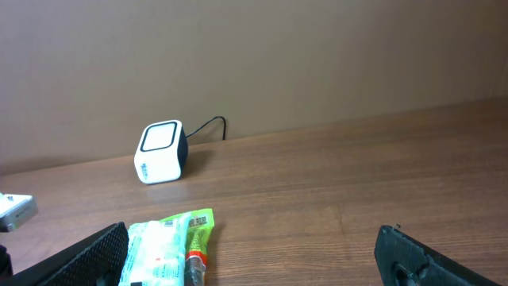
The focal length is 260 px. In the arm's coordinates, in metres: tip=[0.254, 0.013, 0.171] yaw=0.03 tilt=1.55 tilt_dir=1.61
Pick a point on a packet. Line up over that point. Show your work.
Packet: at (202, 222)
Going straight down, the gripper lands: below the picture
Offset right in the picture ≈ -0.099 m
Offset up in the picture ≈ 0.194 m
Picture right, in the arm's axes = (cos(yaw), sin(yaw)) = (cos(0.03), sin(0.03)) = (1.000, 0.030)
Picture up, in the arm's axes = (-sin(yaw), cos(yaw)) = (-0.030, 1.000)
Move = offset right × picture right + offset up × picture up = -0.099 × (1.000, 0.030) + 0.194 × (-0.030, 1.000) = (-0.105, 0.191) m
New position = tip + move = (0.254, 0.013) + (-0.105, 0.191) = (0.149, 0.204) m
Length of the move = √((-0.105)² + 0.191²) = 0.218 m
Lined up before moving (within 0.02 m)? 0.218 ≥ 0.02, so no
